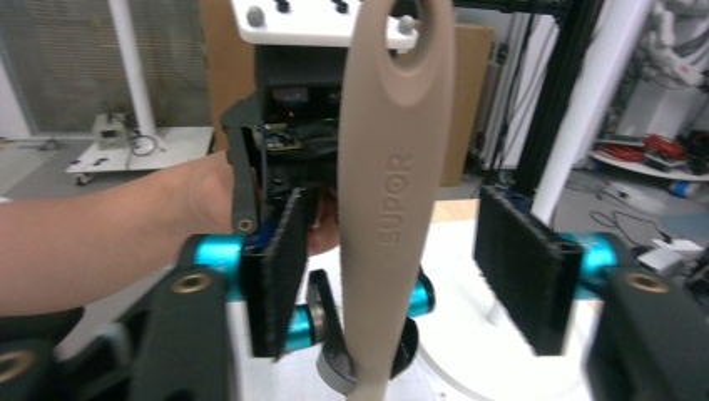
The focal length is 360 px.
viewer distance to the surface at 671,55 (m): 2.15
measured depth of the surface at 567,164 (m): 0.32
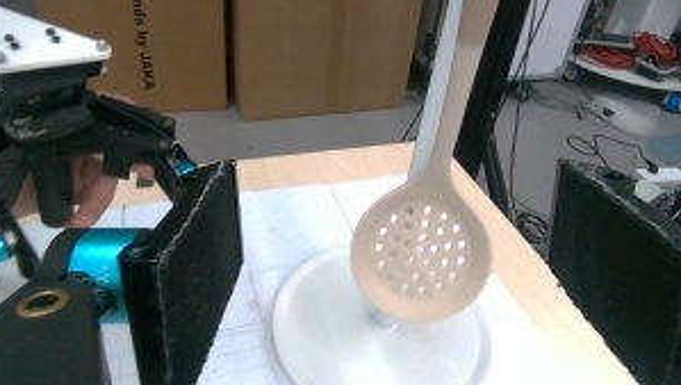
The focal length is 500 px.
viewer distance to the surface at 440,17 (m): 2.08
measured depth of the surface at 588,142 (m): 2.19
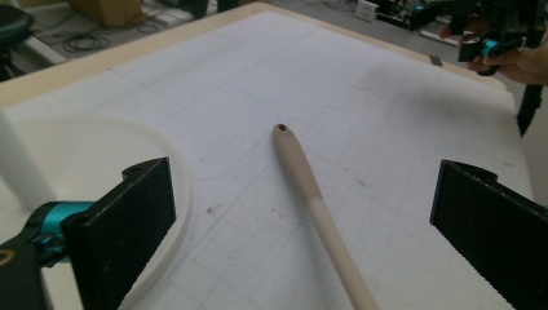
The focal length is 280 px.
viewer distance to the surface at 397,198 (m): 0.27
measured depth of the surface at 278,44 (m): 0.50
